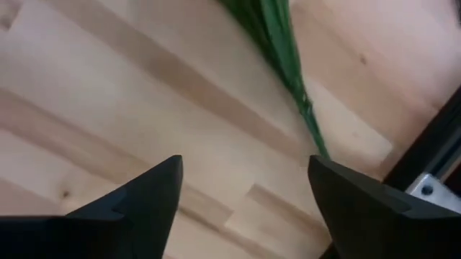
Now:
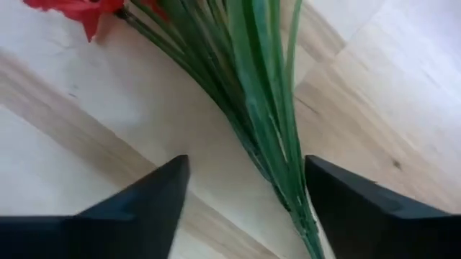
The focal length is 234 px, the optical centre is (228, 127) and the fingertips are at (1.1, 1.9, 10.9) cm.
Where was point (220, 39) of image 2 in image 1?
out of view
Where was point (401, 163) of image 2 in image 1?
[366, 59]
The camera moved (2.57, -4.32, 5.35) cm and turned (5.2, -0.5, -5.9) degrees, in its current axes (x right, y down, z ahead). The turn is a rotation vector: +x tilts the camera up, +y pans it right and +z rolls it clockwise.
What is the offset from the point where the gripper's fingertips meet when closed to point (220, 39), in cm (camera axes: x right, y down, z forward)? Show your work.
In image 1: out of view, so can't triangulate
Depth by eye ≈ 9.4 cm
Right of the camera = (x - centre x) · depth / focal length = (220 - 228) · 9.4 / 234 = -0.3 cm
Down from the camera = (y - centre y) · depth / focal length = (39 - 127) · 9.4 / 234 = -3.5 cm
From the fingertips = (right, down, depth) - fingertips = (-0.3, -3.5, 9.4) - (1.1, 1.9, 10.9) = (-1.4, -5.4, -1.5) cm
Between the fingers? no
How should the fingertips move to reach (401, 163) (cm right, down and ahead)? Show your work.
In image 1: (366, 59)
Lens distortion: small
Without the rotation = (366, 59) rotated by (-5.2, 0.5, 5.9) degrees = (371, 95)
Shift in y = 95 - 163 = -68 px
Pixels from centre = 95 - 127 = -32 px
Depth = (focal length · move down - pixels from centre · move ahead) / shift = (234 · (-4.32) - (-32) · 5.35) / (-68) = (-1010.88 - (-171.2)) / (-68) = -839.68 / (-68) = 12.3 cm
Right of the camera = (x - centre x) · depth / focal length = (401 - 228) · 12.3 / 234 = 9.1 cm
Down from the camera = (y - centre y) · depth / focal length = (163 - 127) · 12.3 / 234 = 1.9 cm
From the fingertips = (right, down, depth) - fingertips = (9.1, 1.9, 12.3) - (1.1, 1.9, 10.9) = (8.0, 0.0, 1.4) cm
Between the fingers? no
